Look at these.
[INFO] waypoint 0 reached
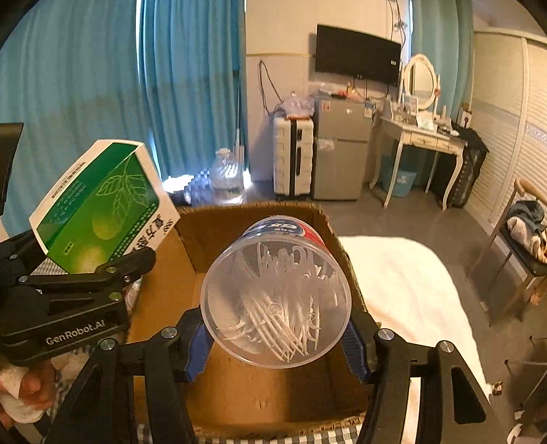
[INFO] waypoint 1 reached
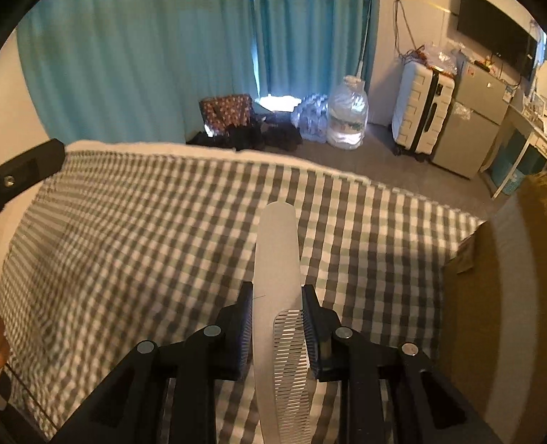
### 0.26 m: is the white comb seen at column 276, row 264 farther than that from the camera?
no

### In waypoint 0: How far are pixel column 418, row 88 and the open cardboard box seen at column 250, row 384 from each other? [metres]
2.19 m

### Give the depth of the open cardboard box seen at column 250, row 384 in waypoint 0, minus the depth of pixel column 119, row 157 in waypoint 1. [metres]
-0.08 m

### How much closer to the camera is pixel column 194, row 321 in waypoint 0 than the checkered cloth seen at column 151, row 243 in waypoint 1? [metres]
0.15 m

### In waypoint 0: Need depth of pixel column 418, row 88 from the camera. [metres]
1.36 m

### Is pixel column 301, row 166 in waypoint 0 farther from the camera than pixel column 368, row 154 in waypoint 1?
yes

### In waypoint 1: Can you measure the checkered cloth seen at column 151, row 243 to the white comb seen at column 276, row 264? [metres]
0.18 m

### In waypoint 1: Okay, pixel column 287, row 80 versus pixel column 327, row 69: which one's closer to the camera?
pixel column 327, row 69

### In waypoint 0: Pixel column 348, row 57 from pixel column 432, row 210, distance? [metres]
1.50 m

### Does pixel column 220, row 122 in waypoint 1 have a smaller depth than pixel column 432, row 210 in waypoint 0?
yes

